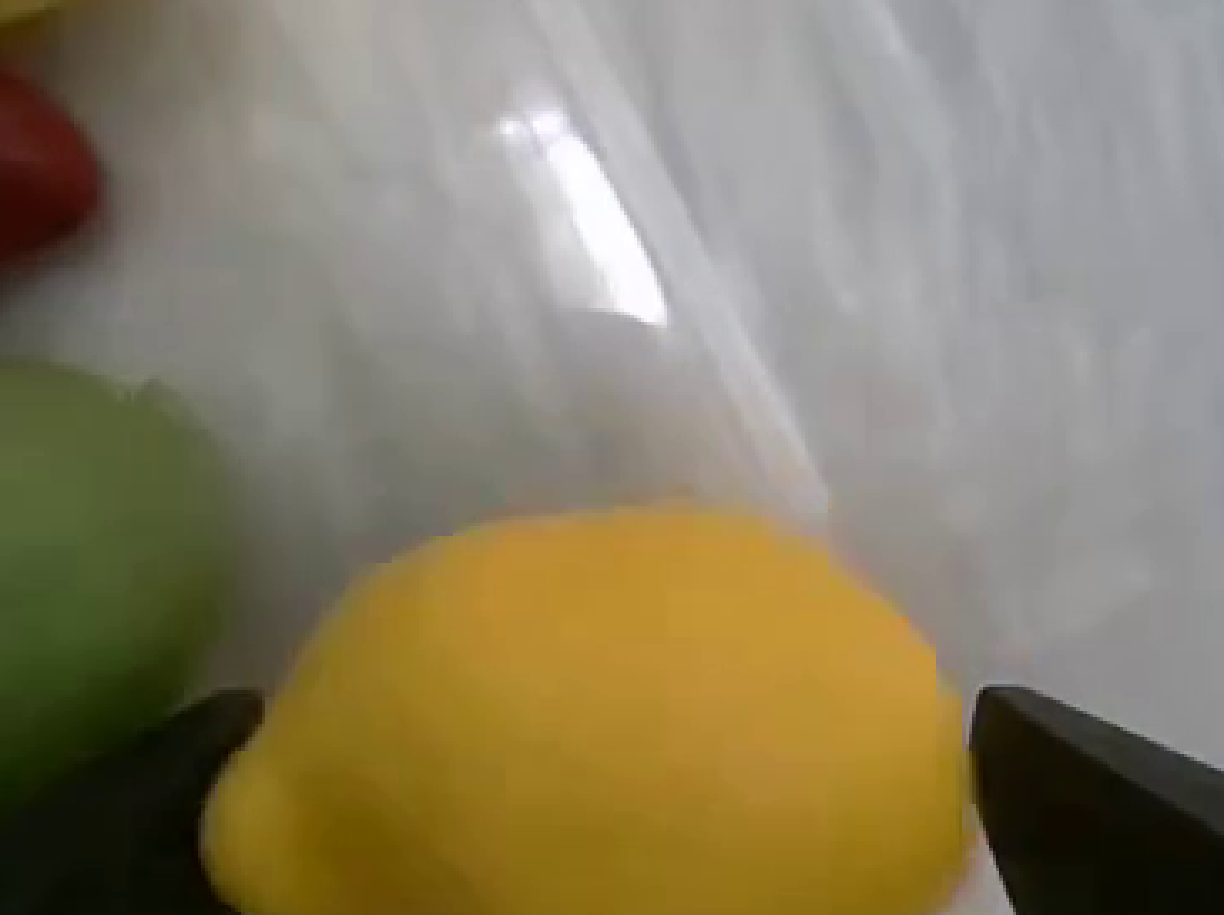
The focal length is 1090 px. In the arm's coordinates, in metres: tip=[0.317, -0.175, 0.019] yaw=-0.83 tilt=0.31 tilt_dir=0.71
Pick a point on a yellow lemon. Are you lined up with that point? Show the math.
Yellow lemon: pixel (588, 782)
Going straight down, the gripper lands at: (605, 739)
Error right in the picture ≈ -0.004 m
Error up in the picture ≈ 0.001 m
Picture right, in the arm's axes = (cos(yaw), sin(yaw)) = (cos(-0.83), sin(-0.83)) = (0.675, -0.738)
Picture up, in the arm's axes = (-sin(yaw), cos(yaw)) = (0.738, 0.675)
Move = error right × picture right + error up × picture up = -0.004 × (0.675, -0.738) + 0.001 × (0.738, 0.675) = (-0.002, 0.004) m
Target = tip + move = (0.317, -0.175) + (-0.002, 0.004) = (0.315, -0.171) m
Length of the move = √((-0.002)² + 0.004²) = 0.004 m
Lined up (within 0.02 m)? 0.004 < 0.02, so yes
